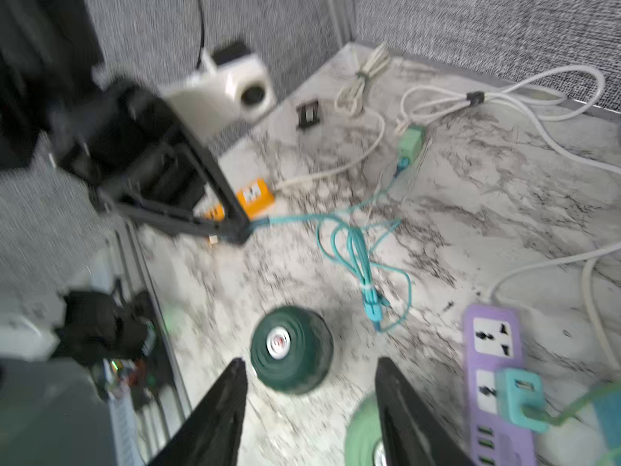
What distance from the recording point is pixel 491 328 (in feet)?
0.951

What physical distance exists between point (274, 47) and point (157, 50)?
26.7 cm

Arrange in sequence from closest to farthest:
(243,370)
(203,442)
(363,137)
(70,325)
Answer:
(203,442), (243,370), (70,325), (363,137)

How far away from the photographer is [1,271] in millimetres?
591

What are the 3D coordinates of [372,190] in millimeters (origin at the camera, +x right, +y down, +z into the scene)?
(110, -72, 463)

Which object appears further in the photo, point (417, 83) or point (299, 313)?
point (417, 83)

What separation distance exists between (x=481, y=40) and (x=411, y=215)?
334mm

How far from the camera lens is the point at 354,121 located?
557 mm

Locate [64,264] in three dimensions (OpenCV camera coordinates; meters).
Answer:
(-0.618, 0.073, 0.659)

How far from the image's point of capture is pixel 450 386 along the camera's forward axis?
30.4cm

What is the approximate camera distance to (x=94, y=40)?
0.167 meters

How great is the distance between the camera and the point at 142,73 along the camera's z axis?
0.526 metres

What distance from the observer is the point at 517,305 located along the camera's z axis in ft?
1.040

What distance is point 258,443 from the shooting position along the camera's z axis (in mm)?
344

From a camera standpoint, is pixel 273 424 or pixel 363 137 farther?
pixel 363 137

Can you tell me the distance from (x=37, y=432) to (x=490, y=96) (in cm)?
97.0

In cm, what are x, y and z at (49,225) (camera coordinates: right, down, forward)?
(-59.3, -1.5, 59.2)

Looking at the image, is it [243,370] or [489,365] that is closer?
[243,370]

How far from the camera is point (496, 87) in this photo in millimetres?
482

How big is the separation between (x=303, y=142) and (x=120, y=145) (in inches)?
18.07

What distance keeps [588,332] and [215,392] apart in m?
0.393

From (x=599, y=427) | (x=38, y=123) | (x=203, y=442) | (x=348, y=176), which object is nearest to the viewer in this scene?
(x=203, y=442)

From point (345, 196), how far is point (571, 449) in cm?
38.4
